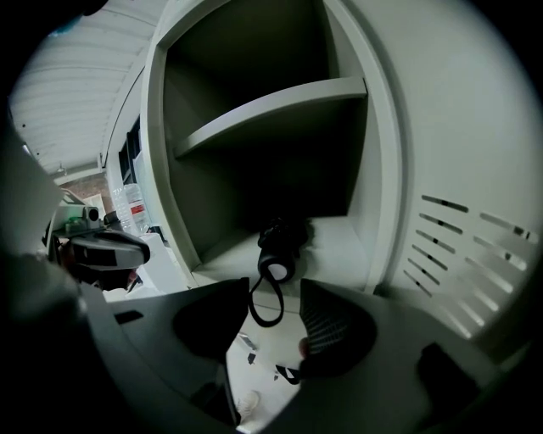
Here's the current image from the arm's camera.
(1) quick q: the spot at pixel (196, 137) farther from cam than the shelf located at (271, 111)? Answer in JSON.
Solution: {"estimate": true}
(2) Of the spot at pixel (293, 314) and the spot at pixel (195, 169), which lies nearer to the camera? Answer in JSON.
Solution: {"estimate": "spot at pixel (293, 314)"}
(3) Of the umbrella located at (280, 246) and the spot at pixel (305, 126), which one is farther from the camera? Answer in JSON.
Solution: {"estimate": "spot at pixel (305, 126)"}
